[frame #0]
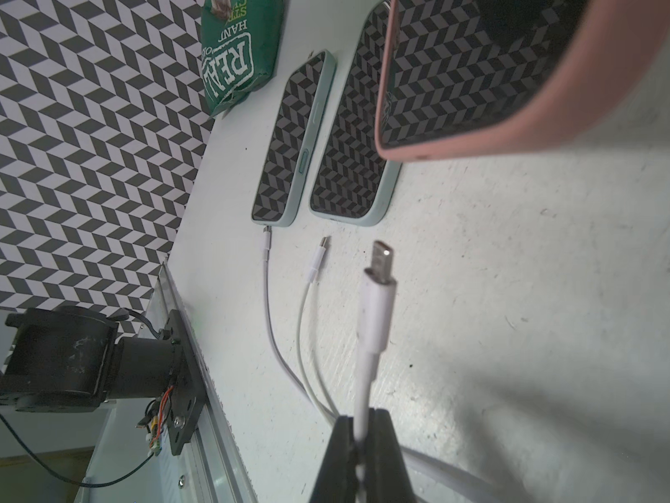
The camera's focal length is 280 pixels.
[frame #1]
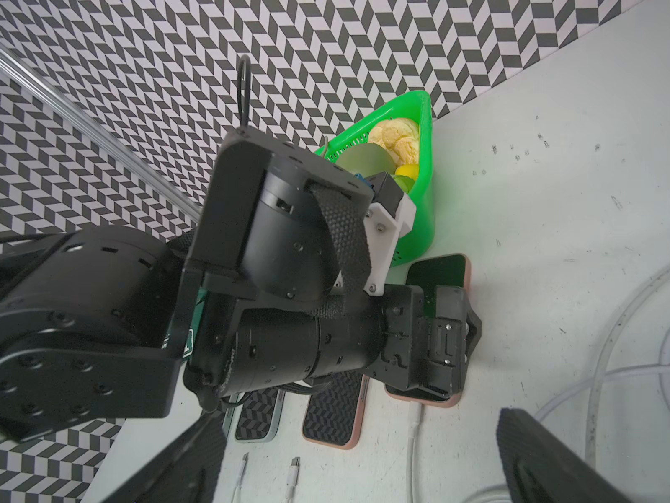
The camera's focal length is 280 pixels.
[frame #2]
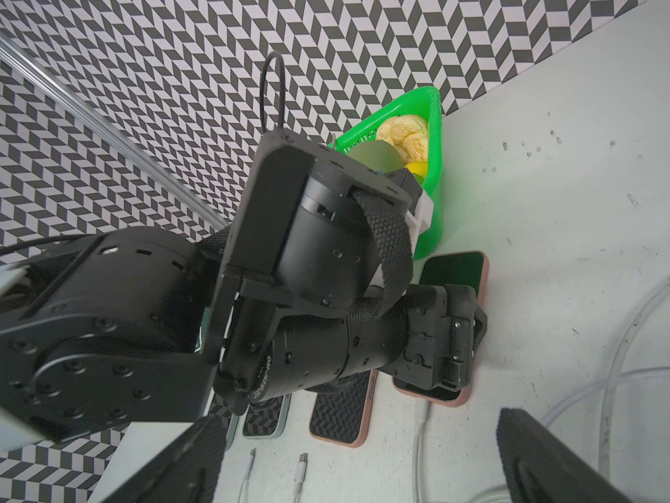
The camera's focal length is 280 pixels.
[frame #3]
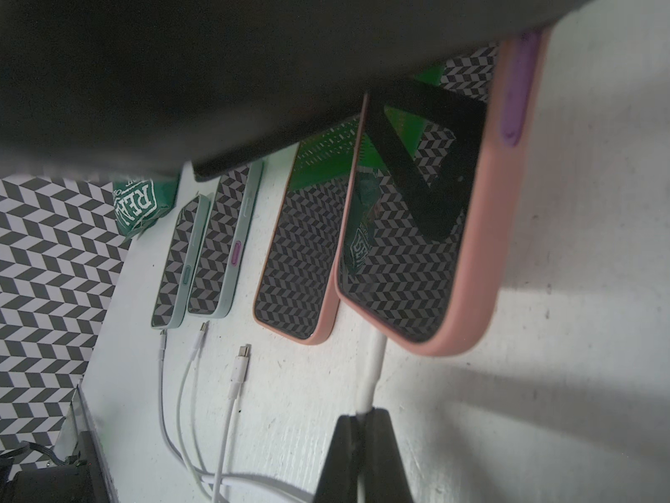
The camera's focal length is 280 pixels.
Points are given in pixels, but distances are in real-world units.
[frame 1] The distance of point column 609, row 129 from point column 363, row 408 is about 14.4 inches.
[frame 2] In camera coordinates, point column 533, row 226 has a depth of 11.0 inches.
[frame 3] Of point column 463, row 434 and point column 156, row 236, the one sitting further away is point column 156, row 236.
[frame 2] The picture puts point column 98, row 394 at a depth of 4.1 inches.
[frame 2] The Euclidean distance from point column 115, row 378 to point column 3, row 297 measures 2.0 inches.
